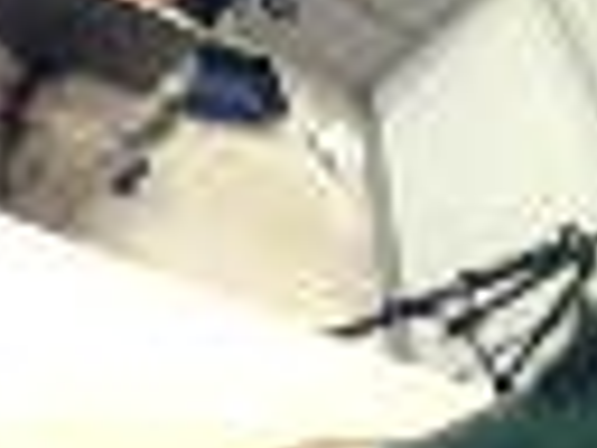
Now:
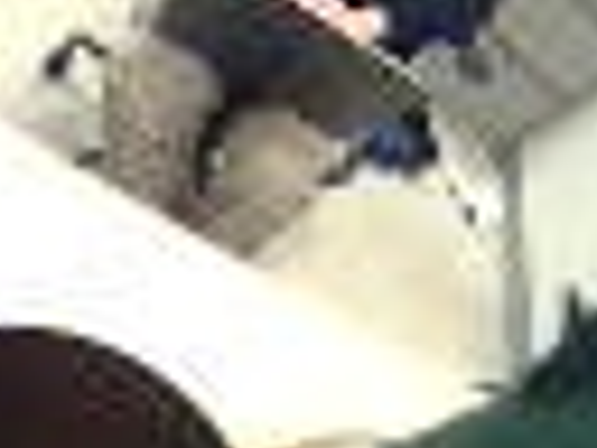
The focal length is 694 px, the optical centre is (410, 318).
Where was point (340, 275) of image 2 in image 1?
[199, 236]
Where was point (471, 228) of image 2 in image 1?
[330, 174]
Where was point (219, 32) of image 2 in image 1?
[4, 10]
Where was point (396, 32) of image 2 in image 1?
out of view
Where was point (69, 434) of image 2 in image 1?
out of view
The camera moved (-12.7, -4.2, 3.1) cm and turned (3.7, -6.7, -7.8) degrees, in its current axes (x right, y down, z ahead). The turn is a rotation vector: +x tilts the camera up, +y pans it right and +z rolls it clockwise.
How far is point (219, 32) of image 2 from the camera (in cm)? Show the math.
In image 1: (4, 10)
Lens distortion: too large to triangulate
Depth ≈ 77.1 cm
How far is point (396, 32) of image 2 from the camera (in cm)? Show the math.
In image 1: out of view, so can't triangulate
Depth ≈ 113.9 cm
